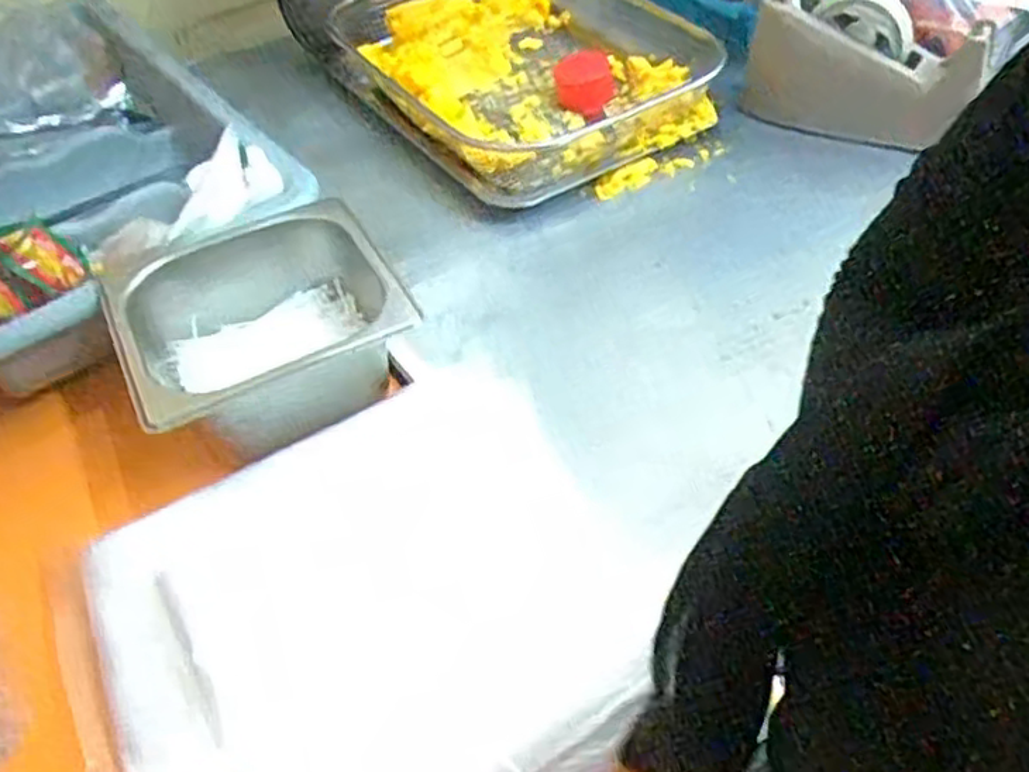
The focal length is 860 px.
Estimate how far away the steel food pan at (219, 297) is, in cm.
57.4
